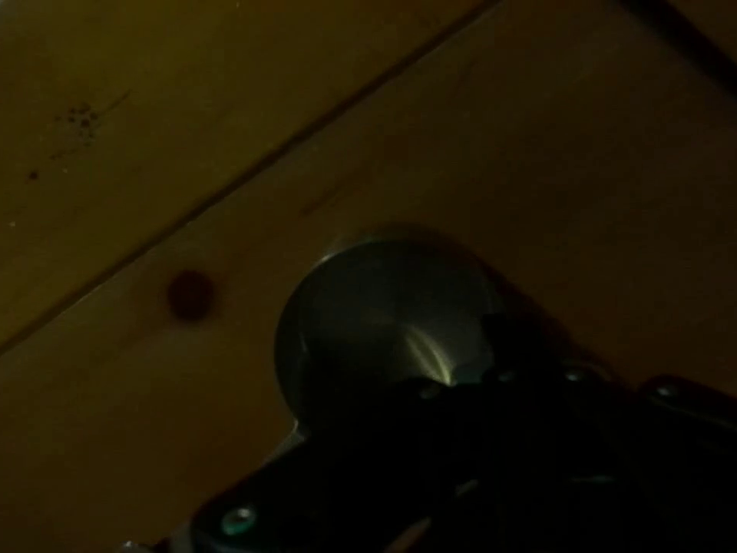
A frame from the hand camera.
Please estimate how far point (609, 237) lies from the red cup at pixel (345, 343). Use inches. This image doesn't seem to have a red cup in it.
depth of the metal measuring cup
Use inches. Approximately 6.8 inches.
